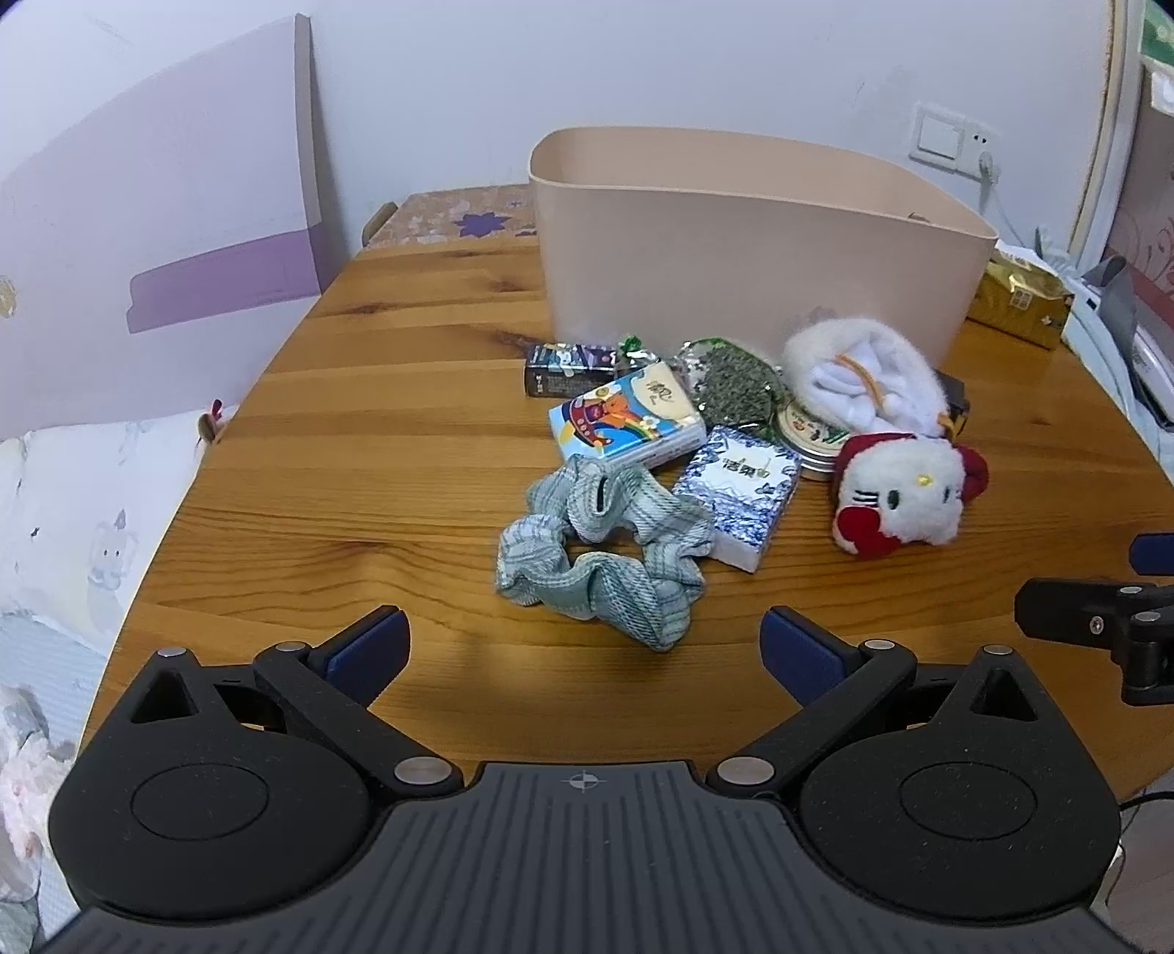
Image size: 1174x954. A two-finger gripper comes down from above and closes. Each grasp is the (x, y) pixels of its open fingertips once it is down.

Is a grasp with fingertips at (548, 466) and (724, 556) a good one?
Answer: Yes

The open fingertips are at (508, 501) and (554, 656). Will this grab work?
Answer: Yes

